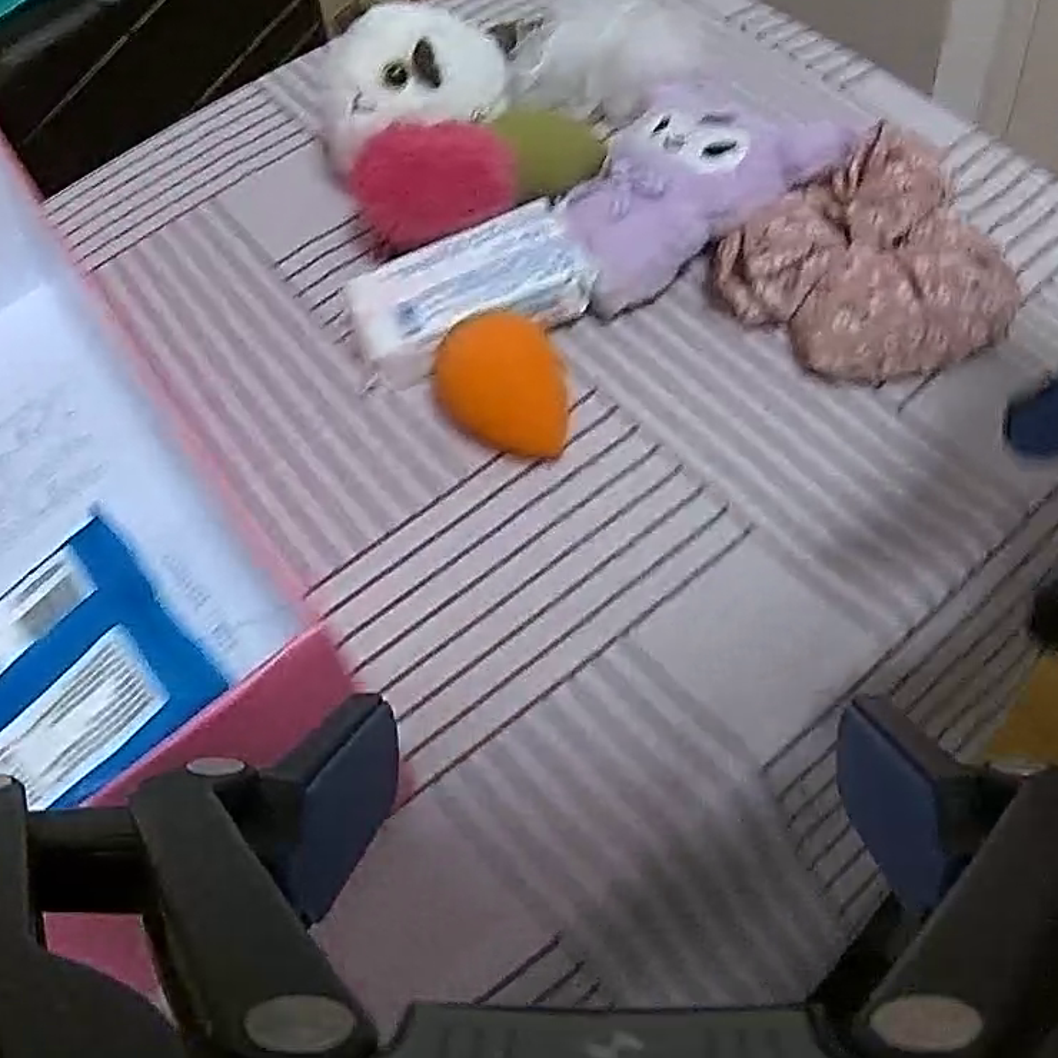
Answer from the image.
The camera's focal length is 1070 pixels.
- the pink fluffy ball aperture needed: 6 centimetres.
- Euclidean distance the purple plush at (x=694, y=167) to the pink fluffy ball at (x=432, y=180): 9 centimetres.
- measured depth of the pink fluffy ball: 36 centimetres.
